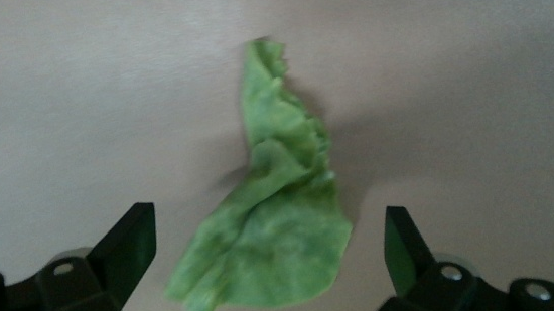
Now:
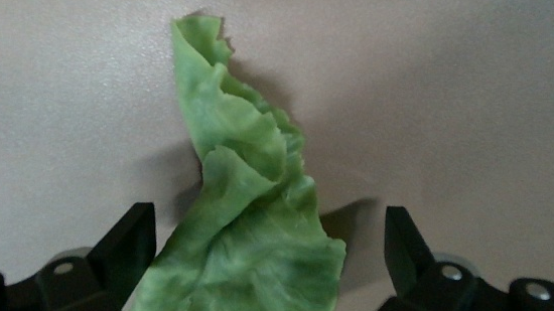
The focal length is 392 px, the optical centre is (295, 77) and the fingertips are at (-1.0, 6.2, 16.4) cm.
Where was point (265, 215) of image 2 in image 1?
[295, 195]
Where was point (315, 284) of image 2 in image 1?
[325, 254]
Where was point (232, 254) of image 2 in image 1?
[264, 223]
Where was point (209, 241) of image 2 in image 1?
[249, 209]
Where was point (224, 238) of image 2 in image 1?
[261, 209]
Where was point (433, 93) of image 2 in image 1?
[445, 111]
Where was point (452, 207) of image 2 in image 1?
[449, 205]
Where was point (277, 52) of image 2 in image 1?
[321, 74]
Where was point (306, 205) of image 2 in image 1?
[327, 192]
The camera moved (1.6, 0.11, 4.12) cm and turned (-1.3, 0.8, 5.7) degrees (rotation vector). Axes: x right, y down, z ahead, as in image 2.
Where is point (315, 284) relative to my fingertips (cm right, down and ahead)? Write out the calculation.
Same point in image 1: (325, 254)
Lens distortion: small
Corrected for the turn = (325, 254) rotated by (1.3, -0.8, -5.7) degrees = (336, 240)
Parallax in y = 240 - 284 = -44 px
Pixels from centre = 240 - 77 = 163 px
Depth = (focal length · move down - pixels from centre · move ahead) / parallax = (392 · 0.11 - 163 · 4.12) / (-44) = (43.12 - 671.56) / (-44) = -628.44 / (-44) = 14.3 cm
Right of the camera = (x - centre x) · depth / focal length = (315 - 295) · 14.3 / 392 = 0.7 cm
Down from the camera = (y - centre y) · depth / focal length = (284 - 77) · 14.3 / 392 = 7.6 cm
Offset = (right, down, depth) - fingertips = (0.7, 7.6, 14.3) - (-1.0, 6.2, 16.4) = (1.7, 1.4, -2.1) cm
Between the fingers? maybe
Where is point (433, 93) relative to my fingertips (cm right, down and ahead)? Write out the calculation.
Same point in image 1: (445, 111)
Lens distortion: small
Corrected for the turn = (445, 111) rotated by (1.3, -0.8, -5.7) degrees = (441, 87)
Parallax in x = 441 - 433 = 8 px, too small to triangulate
Depth by eye ≈ 14.7 cm
Right of the camera = (x - centre x) · depth / focal length = (433 - 295) · 14.7 / 392 = 5.2 cm
Down from the camera = (y - centre y) · depth / focal length = (93 - 77) · 14.7 / 392 = 0.6 cm
Offset = (right, down, depth) - fingertips = (5.2, 0.6, 14.7) - (-1.0, 6.2, 16.4) = (6.2, -5.6, -1.7) cm
Between the fingers? no
